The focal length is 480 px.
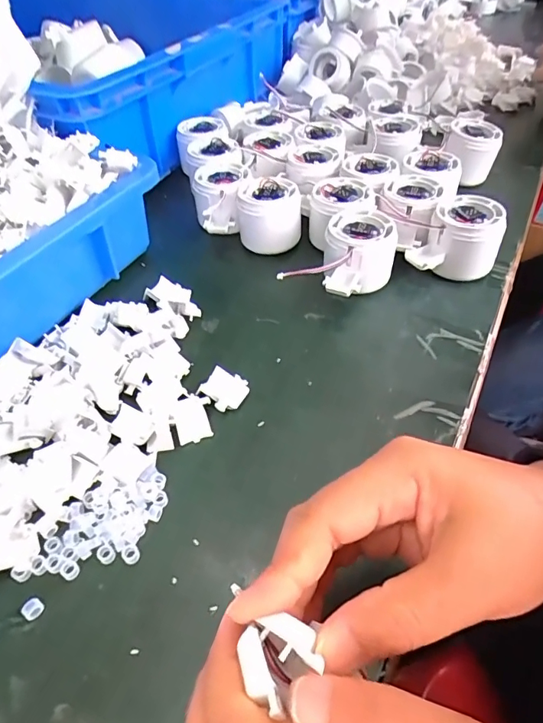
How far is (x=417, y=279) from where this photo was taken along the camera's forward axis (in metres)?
0.416

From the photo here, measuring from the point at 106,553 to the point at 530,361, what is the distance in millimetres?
642

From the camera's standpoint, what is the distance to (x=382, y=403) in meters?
0.330

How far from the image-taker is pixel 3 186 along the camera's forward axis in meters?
0.393

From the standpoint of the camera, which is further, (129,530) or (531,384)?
(531,384)

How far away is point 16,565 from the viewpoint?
0.254 meters

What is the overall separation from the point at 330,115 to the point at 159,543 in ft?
1.604

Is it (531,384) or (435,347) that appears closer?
(435,347)

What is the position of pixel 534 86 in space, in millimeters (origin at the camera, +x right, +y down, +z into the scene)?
(387, -405, 705)

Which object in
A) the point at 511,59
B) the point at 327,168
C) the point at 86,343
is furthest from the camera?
the point at 511,59

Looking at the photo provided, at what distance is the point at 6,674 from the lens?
22.5cm

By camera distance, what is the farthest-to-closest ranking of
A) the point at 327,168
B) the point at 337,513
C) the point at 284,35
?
the point at 284,35
the point at 327,168
the point at 337,513

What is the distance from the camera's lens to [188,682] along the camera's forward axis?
0.220 m

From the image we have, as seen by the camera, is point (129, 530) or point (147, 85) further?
point (147, 85)

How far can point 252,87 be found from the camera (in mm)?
635

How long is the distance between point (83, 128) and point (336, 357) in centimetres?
30.0

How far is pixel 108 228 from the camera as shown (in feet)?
1.223

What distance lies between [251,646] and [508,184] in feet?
1.922

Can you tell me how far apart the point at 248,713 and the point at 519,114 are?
2.769ft

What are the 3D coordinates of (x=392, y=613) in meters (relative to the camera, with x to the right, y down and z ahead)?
(0.040, 0.083, 0.158)

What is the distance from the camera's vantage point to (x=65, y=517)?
27.5 cm

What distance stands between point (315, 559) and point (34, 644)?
6.35 inches

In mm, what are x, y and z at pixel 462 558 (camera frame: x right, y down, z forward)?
(65, 67, 163)
